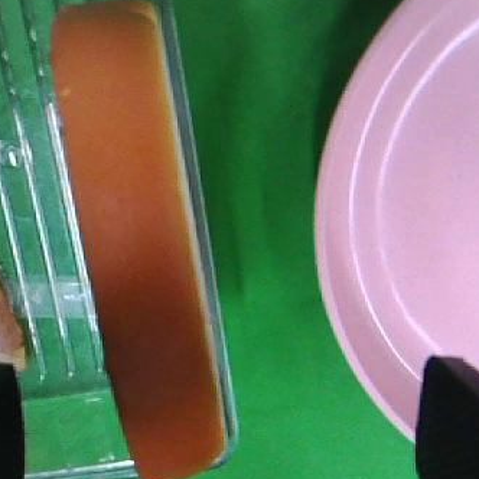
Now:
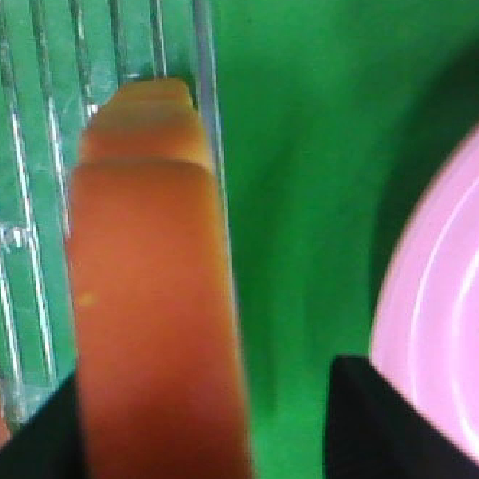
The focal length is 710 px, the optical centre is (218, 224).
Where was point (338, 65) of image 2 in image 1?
out of view
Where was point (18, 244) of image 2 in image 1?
[13, 162]
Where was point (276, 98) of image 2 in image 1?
[224, 18]
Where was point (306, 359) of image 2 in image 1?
[266, 243]
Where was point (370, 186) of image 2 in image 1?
[307, 89]
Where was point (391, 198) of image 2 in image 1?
[326, 98]
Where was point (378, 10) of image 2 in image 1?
out of view
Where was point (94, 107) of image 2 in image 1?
hidden
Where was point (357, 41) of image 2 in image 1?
out of view
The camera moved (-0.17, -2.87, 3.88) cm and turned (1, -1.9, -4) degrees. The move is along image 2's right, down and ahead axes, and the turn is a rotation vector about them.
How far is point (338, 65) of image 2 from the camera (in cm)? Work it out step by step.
Same point in image 1: out of view, so can't triangulate
Estimated depth ≈ 19.8 cm
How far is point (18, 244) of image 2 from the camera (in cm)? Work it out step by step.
Same point in image 1: (13, 162)
Lens distortion: small
Without the rotation = (13, 162) rotated by (-1, 1.9, 4) degrees = (43, 162)
Parallax in y = 162 − 244 = -82 px
Pixels from centre = 162 − 224 = -62 px
Depth = (focal length × move down − pixels from centre × move ahead) ÷ parallax = (710 × (-2.87) − (-62) × 3.88) ÷ (-82) = (-2037.7 − (-240.56)) ÷ (-82) = -1797.14 ÷ (-82) = 21.9 cm
